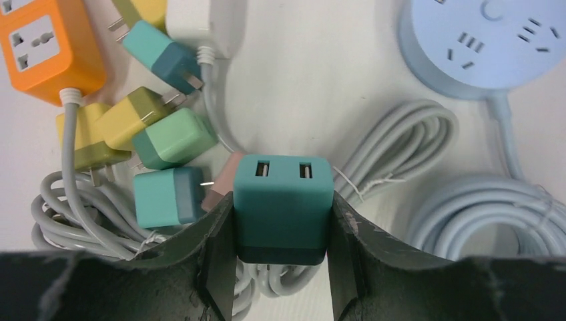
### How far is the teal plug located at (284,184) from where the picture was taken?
Approximately 11.0 cm.

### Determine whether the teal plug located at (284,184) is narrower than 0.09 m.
Yes.

